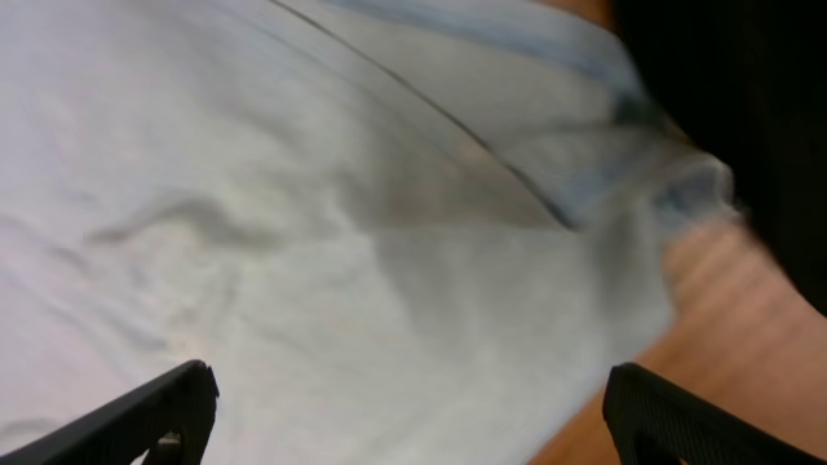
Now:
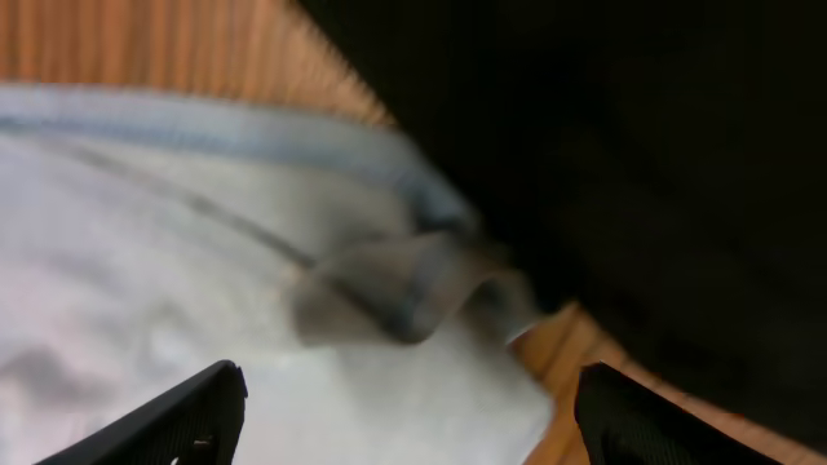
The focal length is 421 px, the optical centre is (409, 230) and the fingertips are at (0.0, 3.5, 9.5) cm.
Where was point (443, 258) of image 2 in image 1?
[642, 152]
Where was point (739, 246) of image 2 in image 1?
out of view
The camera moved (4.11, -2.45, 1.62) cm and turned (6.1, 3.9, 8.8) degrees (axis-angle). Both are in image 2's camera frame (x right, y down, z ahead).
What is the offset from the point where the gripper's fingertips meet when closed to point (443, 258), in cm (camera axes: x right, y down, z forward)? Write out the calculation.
Same point in image 1: (642, 152)
Lens distortion: small
Corrected for the turn = (642, 152) rotated by (-6.1, -3.9, -8.8) degrees = (592, 169)
Disparity in x = 592 − 443 = 149 px
Pixels from centre = 592 − 409 = 183 px
Depth = (focal length × move right − pixels from centre × move ahead) / disparity = (421 × 4.11 − 183 × 1.62) / 149 = (1730.31 − 296.46) / 149 = 1433.85 / 149 = 9.6 cm
Right of the camera = (x − centre x) × depth / focal length = (443 − 409) × 9.6 / 421 = 0.8 cm
Down from the camera = (y − centre y) × depth / focal length = (258 − 230) × 9.6 / 421 = 0.6 cm
Offset = (right, down, depth) − fingertips = (0.8, 0.6, 9.6) − (0.0, 3.5, 9.5) = (0.8, -2.9, 0.1) cm
If I closed now, would that point be between the fingertips? no
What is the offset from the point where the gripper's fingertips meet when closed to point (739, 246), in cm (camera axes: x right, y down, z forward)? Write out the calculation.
Same point in image 1: out of view, so can't triangulate
Estimated depth ≈ 9.9 cm
Right of the camera = (x − centre x) × depth / focal length = (739 − 409) × 9.9 / 421 = 7.8 cm
Down from the camera = (y − centre y) × depth / focal length = (246 − 230) × 9.9 / 421 = 0.4 cm
Offset = (right, down, depth) − fingertips = (7.8, 0.4, 9.9) − (0.0, 3.5, 9.5) = (7.8, -3.1, 0.4) cm
If I closed now, would that point be between the fingertips? no
